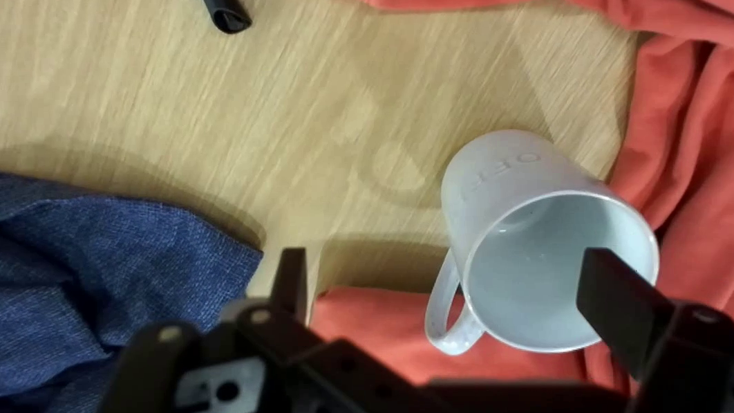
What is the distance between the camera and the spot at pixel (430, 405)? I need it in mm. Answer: around 79 millimeters
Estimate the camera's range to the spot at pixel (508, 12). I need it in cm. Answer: around 30.8 centimeters
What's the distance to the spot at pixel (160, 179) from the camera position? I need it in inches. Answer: around 13.8 inches
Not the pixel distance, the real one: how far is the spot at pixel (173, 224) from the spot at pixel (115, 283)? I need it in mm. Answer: around 72 millimeters
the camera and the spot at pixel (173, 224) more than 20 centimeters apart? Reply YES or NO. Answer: YES
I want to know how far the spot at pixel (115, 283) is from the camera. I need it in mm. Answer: around 375 millimeters
